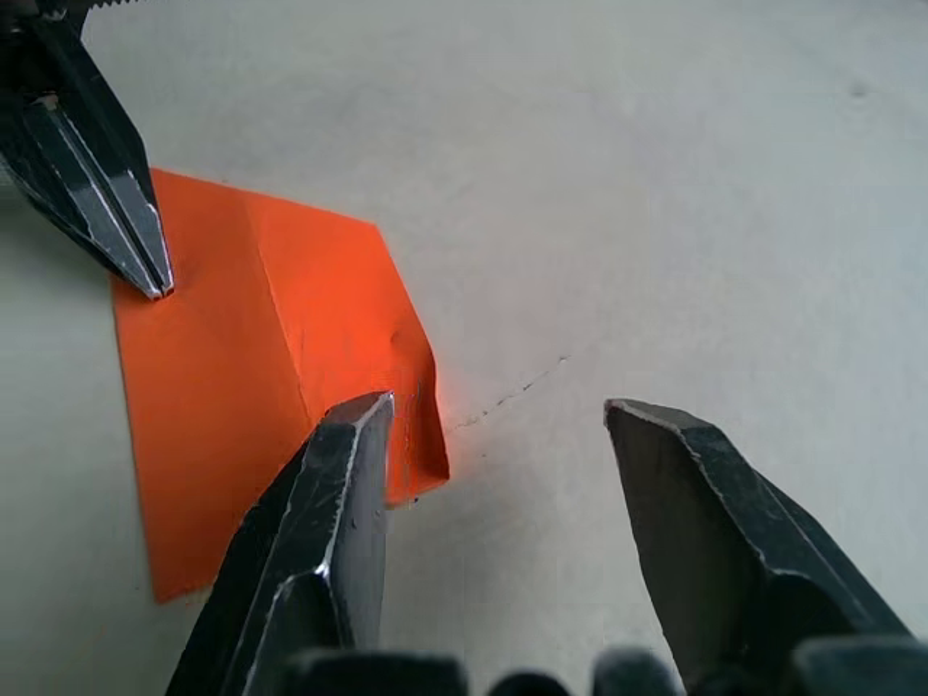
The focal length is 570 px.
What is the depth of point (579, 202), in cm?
18.0
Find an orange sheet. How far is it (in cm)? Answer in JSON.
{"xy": [287, 319], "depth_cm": 13.6}
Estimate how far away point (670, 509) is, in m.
0.077
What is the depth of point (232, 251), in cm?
14.8
